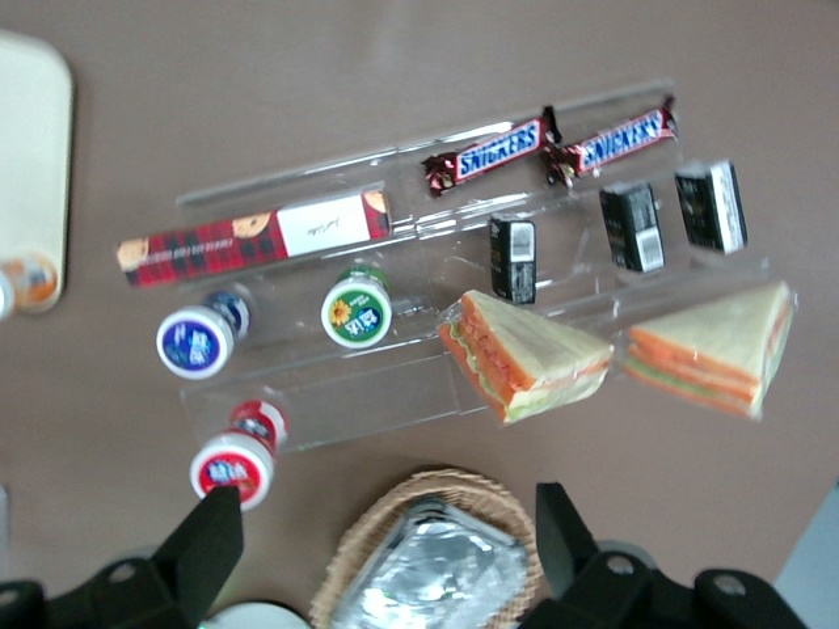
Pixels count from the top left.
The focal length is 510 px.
Width of the twin wedge at x=526, y=354 please. Answer in mm. Roughly is fine. Tell me briefly.
=> Something like 135 millimetres.
How far apart are the twin wedge at x=526, y=354 and the foil tray at x=428, y=570 in real space, point to point, in mm? Roughly is fine. Tell me briefly.
=> approx 385 millimetres
In terms of depth, which comes first from the camera: the foil tray at x=428, y=570 or the twin wedge at x=526, y=354? Answer in a sentence.
=> The twin wedge is in front.
Report the depth value at the sandwich at x=715, y=342. Answer in mm. Roughly is fine. Tell me briefly.
=> Estimated at 367 millimetres.
